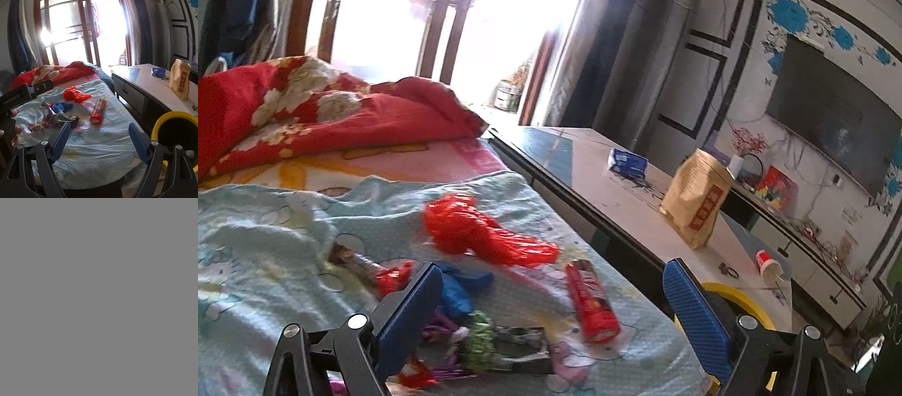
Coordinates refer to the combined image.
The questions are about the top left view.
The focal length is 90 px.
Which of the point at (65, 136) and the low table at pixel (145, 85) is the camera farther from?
the low table at pixel (145, 85)
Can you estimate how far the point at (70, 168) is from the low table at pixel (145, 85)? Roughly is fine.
roughly 0.74 meters
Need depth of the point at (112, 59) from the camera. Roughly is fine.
roughly 2.76 meters
